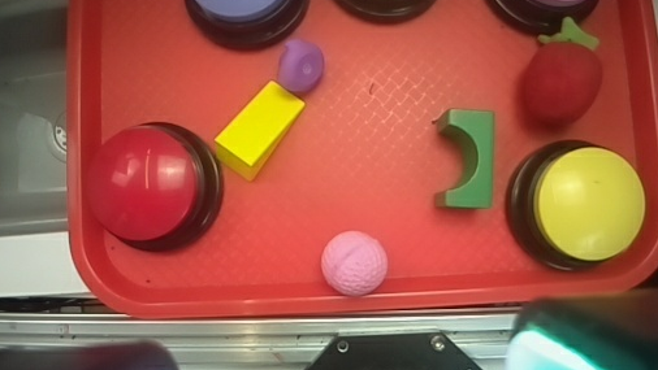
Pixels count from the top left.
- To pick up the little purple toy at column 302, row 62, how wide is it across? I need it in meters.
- 0.03 m
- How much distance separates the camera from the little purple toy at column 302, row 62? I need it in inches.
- 11 in
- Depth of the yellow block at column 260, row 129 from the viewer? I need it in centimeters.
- 29 cm
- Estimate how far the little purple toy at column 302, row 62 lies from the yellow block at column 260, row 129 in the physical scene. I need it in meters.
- 0.05 m
